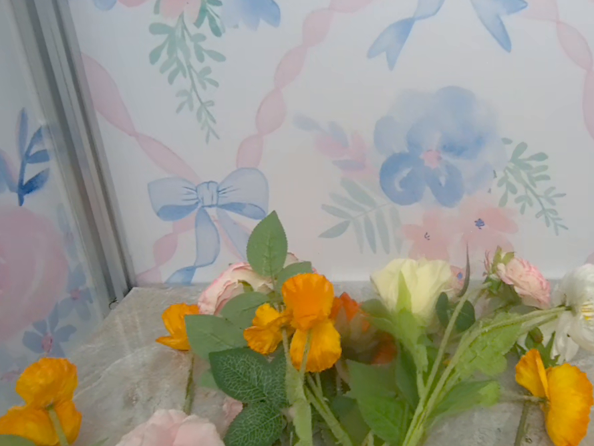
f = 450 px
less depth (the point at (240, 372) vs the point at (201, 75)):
the point at (240, 372)
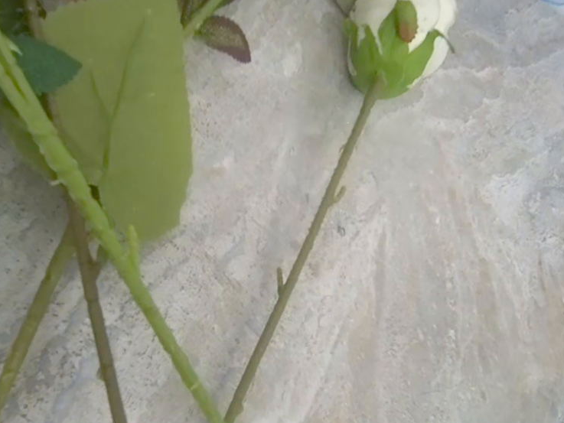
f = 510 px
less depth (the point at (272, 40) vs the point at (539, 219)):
the point at (272, 40)
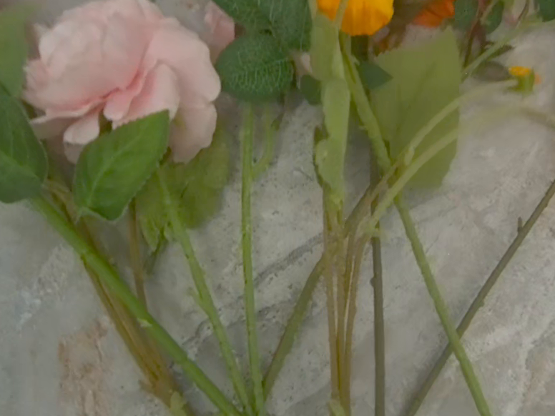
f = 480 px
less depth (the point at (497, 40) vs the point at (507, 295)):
the point at (507, 295)
